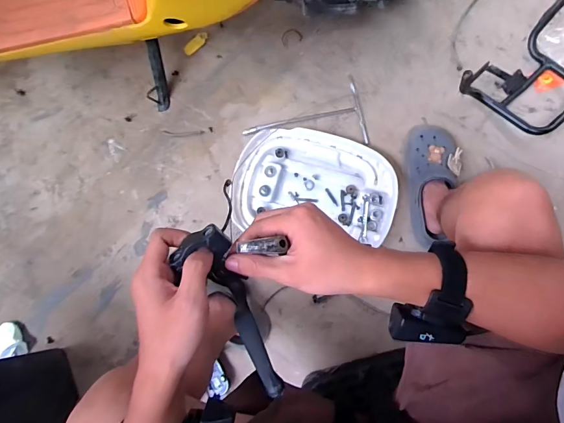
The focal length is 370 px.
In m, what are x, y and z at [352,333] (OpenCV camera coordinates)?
(0.152, 0.261, 0.780)

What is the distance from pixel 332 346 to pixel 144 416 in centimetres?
52.7

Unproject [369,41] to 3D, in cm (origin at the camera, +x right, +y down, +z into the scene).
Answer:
(21.3, -41.0, 86.9)

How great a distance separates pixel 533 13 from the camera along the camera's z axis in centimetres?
81.6

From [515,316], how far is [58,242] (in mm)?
887

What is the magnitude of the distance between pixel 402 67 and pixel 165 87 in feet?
1.84

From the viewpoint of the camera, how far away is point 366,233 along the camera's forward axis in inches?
30.60

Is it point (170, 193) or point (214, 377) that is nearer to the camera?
point (214, 377)

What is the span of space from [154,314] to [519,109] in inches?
33.84

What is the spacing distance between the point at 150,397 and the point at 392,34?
88.0 centimetres

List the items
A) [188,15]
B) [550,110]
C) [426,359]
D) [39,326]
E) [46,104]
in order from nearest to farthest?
1. [426,359]
2. [188,15]
3. [550,110]
4. [39,326]
5. [46,104]

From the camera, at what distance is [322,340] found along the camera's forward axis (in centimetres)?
77.8

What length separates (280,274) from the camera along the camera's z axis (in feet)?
1.03

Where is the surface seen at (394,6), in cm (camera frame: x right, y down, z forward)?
(27.3, -49.5, 86.8)

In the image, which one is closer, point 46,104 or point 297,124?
point 297,124

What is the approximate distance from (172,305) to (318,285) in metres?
0.12

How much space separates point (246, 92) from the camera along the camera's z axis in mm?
885

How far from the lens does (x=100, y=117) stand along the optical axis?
37.60 inches

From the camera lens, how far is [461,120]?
2.663 feet

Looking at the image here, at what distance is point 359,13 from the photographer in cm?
87.6

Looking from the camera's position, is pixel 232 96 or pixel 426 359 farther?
pixel 232 96

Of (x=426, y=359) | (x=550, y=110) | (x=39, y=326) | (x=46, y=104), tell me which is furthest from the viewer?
(x=46, y=104)

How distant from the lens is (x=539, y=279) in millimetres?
284
